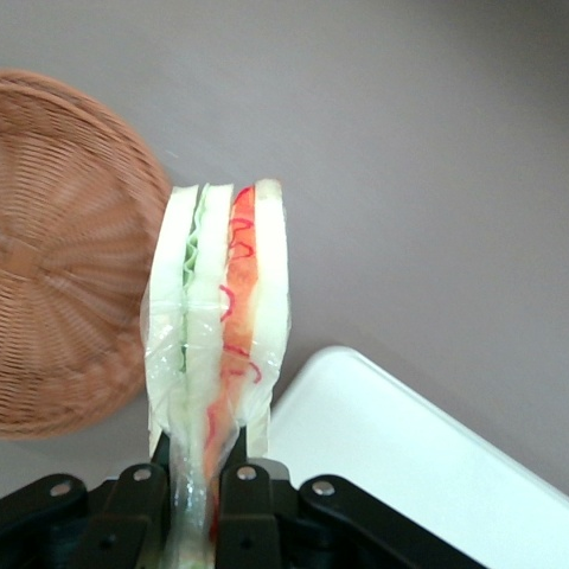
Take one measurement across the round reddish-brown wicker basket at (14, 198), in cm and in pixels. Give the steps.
Physical span ≈ 29.0 cm
Edges: (14, 71), (14, 438)
Span in pixels = 438 - 71 = 367 px
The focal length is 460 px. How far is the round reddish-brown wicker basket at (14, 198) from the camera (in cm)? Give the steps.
Distance = focal length · physical span / span in pixels = 460 · 29.0 / 367 = 36.3 cm
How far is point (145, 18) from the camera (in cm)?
39.1
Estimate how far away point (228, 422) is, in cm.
14.4
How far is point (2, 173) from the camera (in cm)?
39.3
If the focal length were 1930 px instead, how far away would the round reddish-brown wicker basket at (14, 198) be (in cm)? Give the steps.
Distance = focal length · physical span / span in pixels = 1930 · 29.0 / 367 = 152.5 cm
